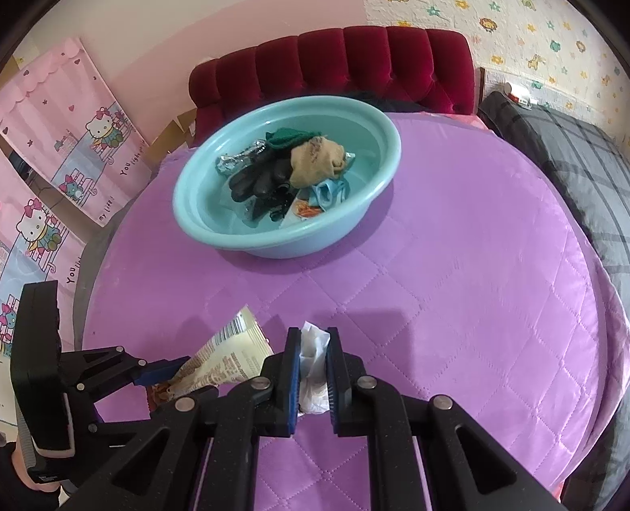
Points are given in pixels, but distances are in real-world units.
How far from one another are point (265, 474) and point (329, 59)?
1.148 meters

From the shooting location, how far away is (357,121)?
0.946 ft

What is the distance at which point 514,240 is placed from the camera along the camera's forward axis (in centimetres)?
22.3

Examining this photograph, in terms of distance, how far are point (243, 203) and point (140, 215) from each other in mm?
263

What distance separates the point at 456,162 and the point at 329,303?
27.8 cm

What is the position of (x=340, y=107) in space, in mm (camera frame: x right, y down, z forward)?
(36, -206, 298)

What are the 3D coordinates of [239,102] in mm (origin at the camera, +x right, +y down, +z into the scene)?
(-322, -670, 890)

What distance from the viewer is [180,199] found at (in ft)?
0.820

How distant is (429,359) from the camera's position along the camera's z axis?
194mm

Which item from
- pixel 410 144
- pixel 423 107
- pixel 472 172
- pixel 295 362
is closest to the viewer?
pixel 295 362

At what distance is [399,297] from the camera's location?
234 millimetres

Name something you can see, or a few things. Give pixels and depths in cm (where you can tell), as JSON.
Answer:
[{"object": "tan sock", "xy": [317, 157], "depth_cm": 24.0}, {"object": "light blue basin", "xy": [381, 185], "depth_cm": 19.4}, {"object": "grey checked blanket", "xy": [567, 153]}, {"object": "dark red tufted headboard", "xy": [357, 60], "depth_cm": 73.4}, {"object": "packet", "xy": [225, 362], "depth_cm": 16.0}, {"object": "crumpled white plastic bag", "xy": [313, 366], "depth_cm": 10.3}]

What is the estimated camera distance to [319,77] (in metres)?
0.801

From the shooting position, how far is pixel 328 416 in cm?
19.2

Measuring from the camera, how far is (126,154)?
1030mm

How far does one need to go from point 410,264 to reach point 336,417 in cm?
21.1

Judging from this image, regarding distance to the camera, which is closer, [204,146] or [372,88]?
[204,146]

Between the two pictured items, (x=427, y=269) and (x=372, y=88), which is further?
(x=372, y=88)
